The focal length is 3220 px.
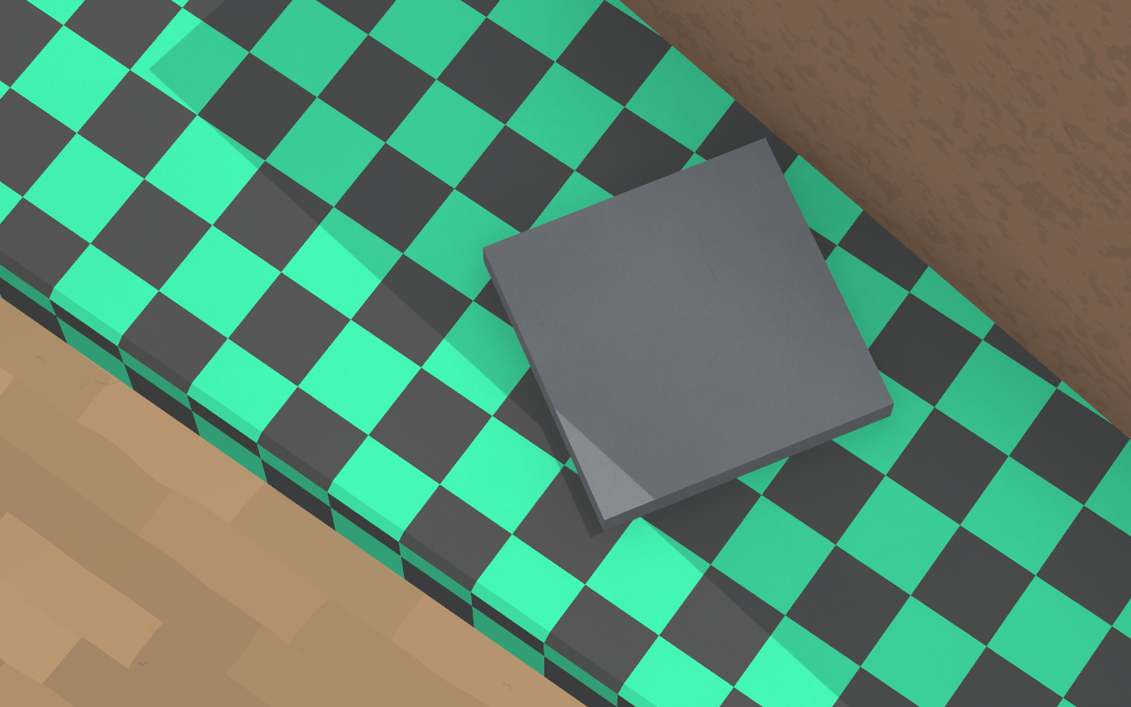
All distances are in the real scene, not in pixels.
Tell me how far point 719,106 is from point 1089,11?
0.153 metres

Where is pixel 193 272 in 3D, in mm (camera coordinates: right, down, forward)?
(-75, -16, 652)

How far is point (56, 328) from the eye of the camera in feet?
2.201

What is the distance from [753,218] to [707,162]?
15 mm

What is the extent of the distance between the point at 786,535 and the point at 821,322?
1.70 inches

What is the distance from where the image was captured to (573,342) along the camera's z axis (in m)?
0.639

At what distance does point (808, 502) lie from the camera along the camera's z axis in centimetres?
63.6

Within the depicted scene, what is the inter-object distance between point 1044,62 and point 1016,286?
0.289ft

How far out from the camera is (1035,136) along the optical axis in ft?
1.875

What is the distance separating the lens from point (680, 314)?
25.25 inches

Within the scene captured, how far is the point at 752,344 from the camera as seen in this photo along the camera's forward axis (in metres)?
0.639

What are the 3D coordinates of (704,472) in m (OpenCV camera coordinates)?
(0.027, 0.023, 0.630)

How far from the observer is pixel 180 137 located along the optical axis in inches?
26.10

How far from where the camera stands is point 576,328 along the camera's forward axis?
640 mm

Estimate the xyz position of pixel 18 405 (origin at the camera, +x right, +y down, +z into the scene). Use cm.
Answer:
(-24.9, 2.4, 147.1)

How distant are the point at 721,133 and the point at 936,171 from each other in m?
0.063

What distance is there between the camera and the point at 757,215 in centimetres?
64.9
